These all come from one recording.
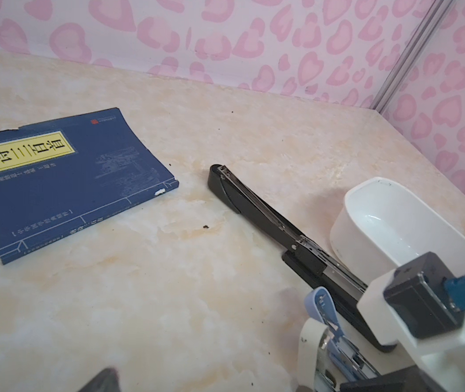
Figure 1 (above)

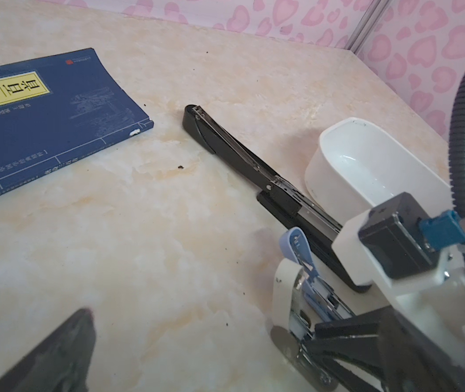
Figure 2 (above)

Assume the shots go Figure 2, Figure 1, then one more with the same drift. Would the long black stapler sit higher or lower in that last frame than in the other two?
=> Lower
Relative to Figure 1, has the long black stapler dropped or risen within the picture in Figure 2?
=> Risen
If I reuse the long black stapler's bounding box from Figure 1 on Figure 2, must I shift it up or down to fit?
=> Up
